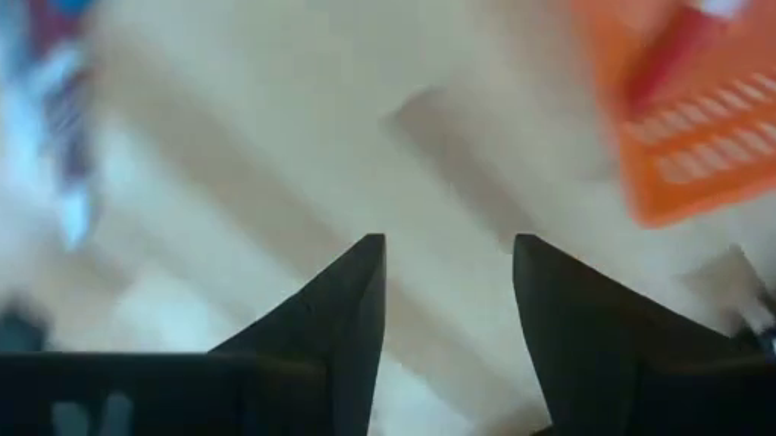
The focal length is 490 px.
how much sideways and how much vertical for the gripper to target the orange bin located at (770, 118)
I need it in inches.
=> right by 4.6, up by 0.5
please estimate depth for the orange bin located at (770, 118)
I need it in inches. Number only.
=> 6.6
